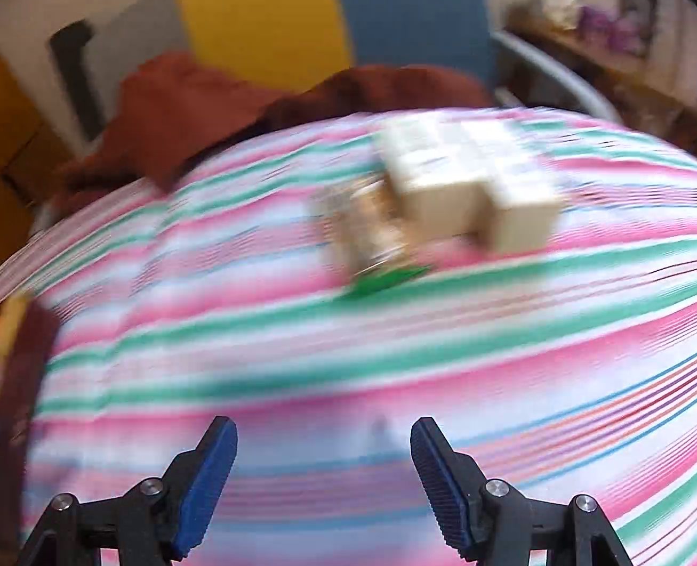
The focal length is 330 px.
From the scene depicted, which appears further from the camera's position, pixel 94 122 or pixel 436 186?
pixel 94 122

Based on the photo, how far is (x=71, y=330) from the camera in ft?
0.777

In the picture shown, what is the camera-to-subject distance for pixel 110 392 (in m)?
0.190

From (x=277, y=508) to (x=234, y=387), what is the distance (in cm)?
7.6

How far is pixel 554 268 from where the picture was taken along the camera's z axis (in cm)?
19.8

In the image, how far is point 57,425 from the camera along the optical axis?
179mm

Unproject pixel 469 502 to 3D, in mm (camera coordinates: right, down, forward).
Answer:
(31, 52, 63)

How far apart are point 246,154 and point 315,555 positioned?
36.3 centimetres

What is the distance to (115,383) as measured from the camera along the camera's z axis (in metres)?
0.192

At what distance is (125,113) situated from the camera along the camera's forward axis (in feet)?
1.031

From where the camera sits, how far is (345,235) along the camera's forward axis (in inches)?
8.53

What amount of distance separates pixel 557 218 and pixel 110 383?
0.342m

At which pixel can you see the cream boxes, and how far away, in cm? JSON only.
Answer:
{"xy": [463, 185], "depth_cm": 18.8}

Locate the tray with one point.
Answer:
[23, 381]

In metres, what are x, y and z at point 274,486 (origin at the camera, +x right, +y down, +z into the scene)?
(-0.037, 0.104, 0.142)

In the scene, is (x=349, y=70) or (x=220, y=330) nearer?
(x=220, y=330)

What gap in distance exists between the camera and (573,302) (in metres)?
0.180

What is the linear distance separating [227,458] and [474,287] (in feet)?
0.558

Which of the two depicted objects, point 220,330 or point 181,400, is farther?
point 220,330
